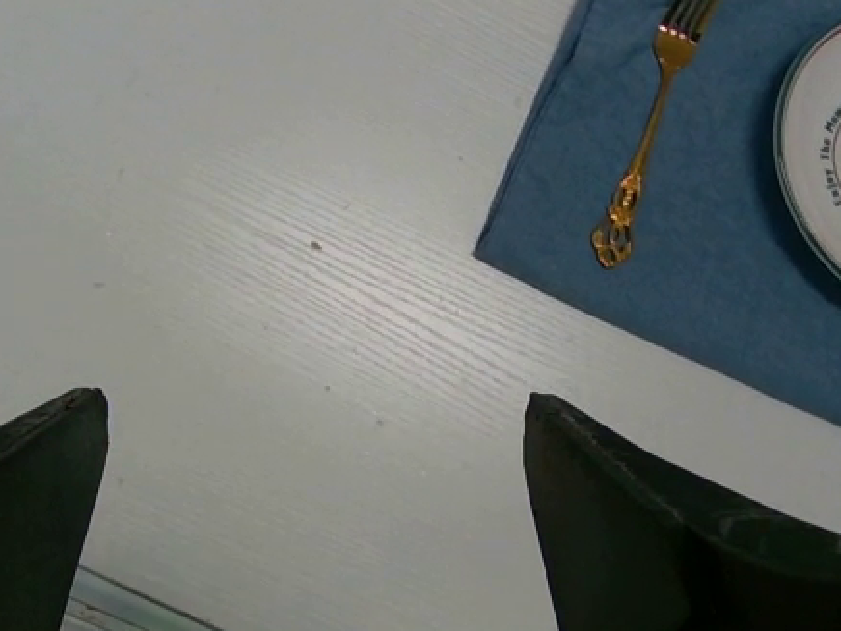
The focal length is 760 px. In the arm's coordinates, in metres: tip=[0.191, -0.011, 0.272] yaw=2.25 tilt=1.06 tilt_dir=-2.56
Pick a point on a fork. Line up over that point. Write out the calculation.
Fork: at (681, 31)
Spot straight below the gripper: (245, 435)
Error right in the picture ~ 0.263 m
Error up in the picture ~ 0.251 m
Picture right, in the arm's axes = (cos(yaw), sin(yaw)) = (cos(2.25), sin(2.25)) = (-0.628, 0.778)
Picture up, in the arm's axes = (-sin(yaw), cos(yaw)) = (-0.778, -0.628)
Move = error right * picture right + error up * picture up = 0.263 * (-0.628, 0.778) + 0.251 * (-0.778, -0.628) = (-0.360, 0.047) m
New position = tip + move = (0.191, -0.011) + (-0.360, 0.047) = (-0.169, 0.036) m
Distance to move = sqrt((-0.360)**2 + 0.047**2) = 0.363 m
Lined up before moving (within 0.02 m)? 0.363 >= 0.02, so no
